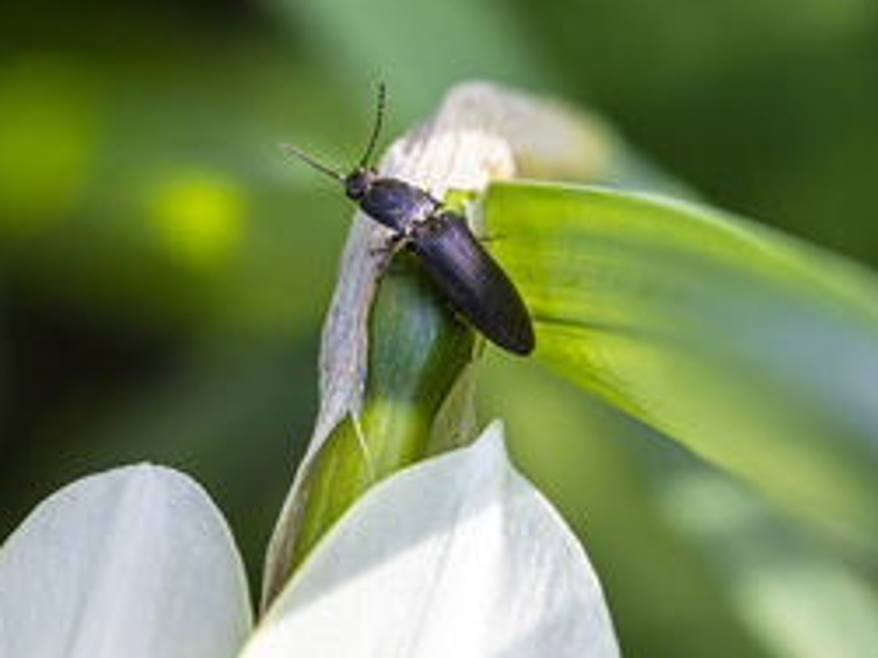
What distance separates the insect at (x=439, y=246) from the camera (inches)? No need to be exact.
6 inches
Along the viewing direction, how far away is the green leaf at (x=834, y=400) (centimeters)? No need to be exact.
16 centimeters
